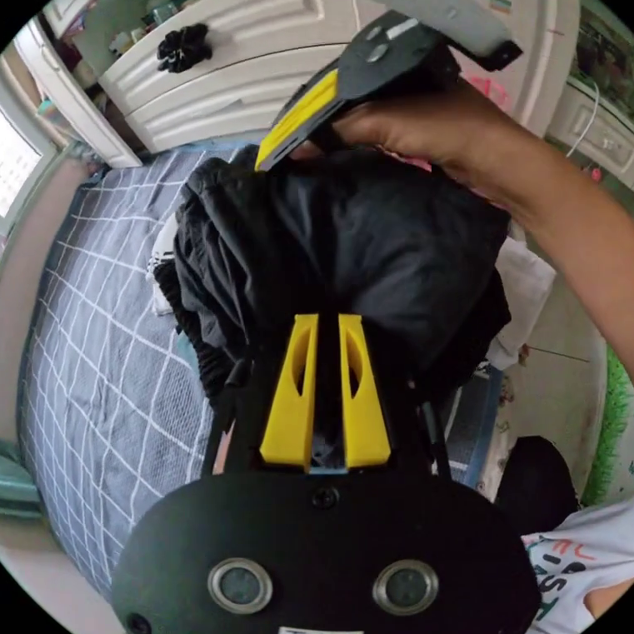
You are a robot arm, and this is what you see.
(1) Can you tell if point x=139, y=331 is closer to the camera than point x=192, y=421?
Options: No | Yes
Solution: No
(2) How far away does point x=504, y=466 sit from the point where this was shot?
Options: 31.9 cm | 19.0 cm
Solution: 31.9 cm
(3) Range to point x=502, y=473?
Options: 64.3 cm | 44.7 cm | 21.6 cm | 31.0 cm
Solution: 31.0 cm
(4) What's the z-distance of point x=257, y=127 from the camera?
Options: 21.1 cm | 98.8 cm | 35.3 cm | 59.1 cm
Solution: 59.1 cm
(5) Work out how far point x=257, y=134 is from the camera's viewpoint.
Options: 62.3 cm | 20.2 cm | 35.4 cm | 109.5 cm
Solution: 62.3 cm
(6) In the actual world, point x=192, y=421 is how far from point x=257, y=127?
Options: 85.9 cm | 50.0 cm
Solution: 85.9 cm
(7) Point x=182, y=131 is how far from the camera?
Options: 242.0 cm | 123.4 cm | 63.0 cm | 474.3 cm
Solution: 63.0 cm
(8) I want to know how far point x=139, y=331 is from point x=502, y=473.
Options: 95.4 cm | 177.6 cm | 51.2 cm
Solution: 95.4 cm
